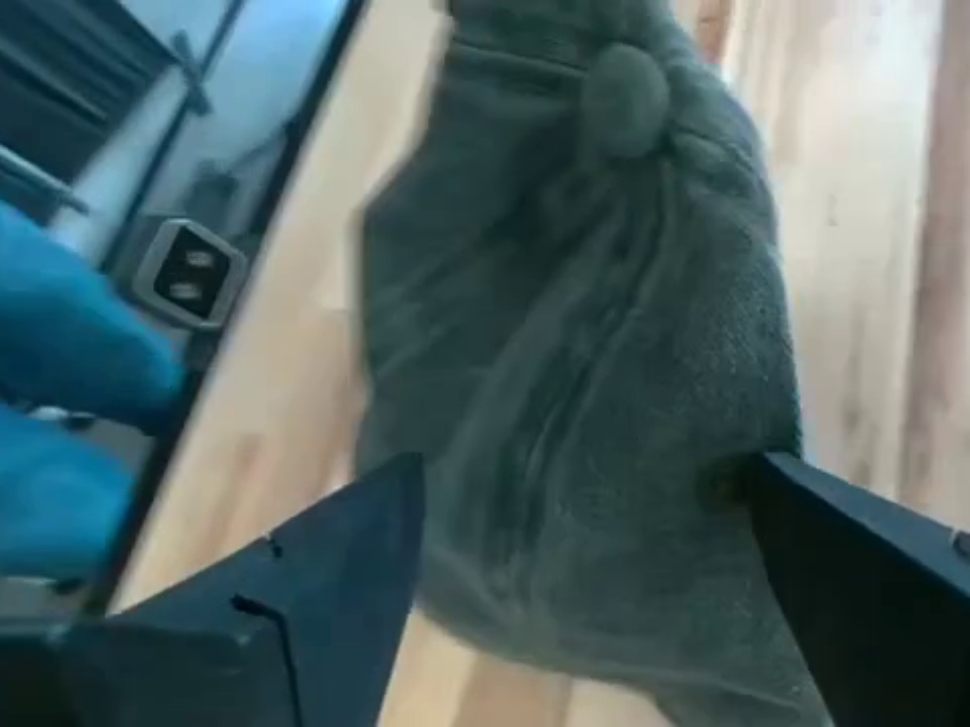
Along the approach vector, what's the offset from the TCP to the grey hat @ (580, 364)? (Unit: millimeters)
13
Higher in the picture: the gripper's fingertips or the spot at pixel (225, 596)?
The gripper's fingertips.
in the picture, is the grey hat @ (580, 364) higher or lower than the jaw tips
Higher.
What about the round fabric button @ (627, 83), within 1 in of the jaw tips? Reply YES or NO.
NO.
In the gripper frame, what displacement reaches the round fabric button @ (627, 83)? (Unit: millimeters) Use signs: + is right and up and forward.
5, 62, 27
